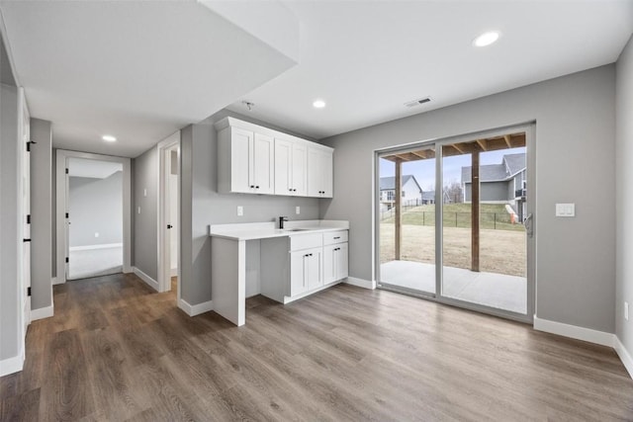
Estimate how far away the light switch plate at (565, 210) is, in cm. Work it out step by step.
Edge pixels: (555, 210), (575, 210)
True span ≈ 18.8 cm
Span in the image = 575 - 555 = 20 px
Focal length ≈ 260 px
Depth = focal length · true span / span in the image = 260 · 18.8 / 20 = 244.4 cm
